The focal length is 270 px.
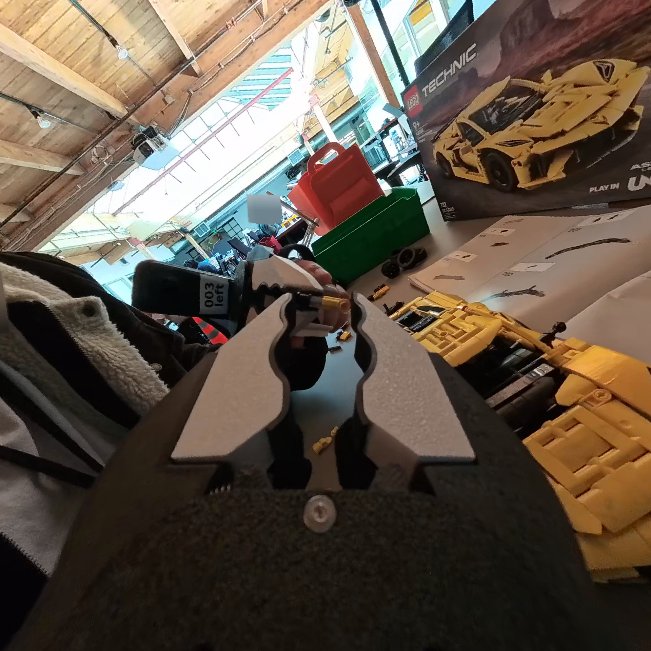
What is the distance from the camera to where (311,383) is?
1.189ft

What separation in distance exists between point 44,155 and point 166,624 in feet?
18.790

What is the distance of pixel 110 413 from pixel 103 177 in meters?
5.530

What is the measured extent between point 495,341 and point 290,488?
9.42 inches

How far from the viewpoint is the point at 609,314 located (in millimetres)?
215

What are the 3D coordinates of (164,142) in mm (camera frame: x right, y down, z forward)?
(-2385, -2706, 4041)

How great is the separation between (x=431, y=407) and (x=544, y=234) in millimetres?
416

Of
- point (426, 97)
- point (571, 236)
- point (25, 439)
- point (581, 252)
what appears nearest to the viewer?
point (25, 439)

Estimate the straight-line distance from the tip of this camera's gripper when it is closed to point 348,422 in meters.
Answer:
0.195

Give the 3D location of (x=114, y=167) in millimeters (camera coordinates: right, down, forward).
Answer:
(-3195, -2398, 4141)

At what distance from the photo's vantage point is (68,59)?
115.46 inches

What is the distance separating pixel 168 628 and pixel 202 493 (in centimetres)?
2.0

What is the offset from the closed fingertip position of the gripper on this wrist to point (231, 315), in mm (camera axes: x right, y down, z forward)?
(-94, 5, 122)

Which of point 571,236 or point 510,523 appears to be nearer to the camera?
point 510,523

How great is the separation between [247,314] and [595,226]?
391mm

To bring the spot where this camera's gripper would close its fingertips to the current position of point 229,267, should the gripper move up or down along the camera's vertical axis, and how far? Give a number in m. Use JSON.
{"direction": "up", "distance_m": 1.011}

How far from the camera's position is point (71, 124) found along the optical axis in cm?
360.1

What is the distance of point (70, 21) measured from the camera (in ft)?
8.704

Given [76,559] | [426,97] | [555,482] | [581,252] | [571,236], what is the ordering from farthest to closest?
1. [426,97]
2. [571,236]
3. [581,252]
4. [555,482]
5. [76,559]

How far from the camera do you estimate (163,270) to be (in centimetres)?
23.4

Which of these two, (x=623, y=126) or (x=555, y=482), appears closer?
(x=555, y=482)

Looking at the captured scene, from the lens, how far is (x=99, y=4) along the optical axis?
2.681 meters

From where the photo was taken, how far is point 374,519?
0.049m

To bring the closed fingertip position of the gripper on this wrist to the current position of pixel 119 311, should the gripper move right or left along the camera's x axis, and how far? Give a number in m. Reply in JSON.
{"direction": "left", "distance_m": 0.283}

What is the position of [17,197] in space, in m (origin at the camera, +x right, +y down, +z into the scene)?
(-4.565, -1.902, 4.048)

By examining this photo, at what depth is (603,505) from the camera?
123 mm

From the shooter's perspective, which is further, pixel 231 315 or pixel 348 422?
pixel 348 422
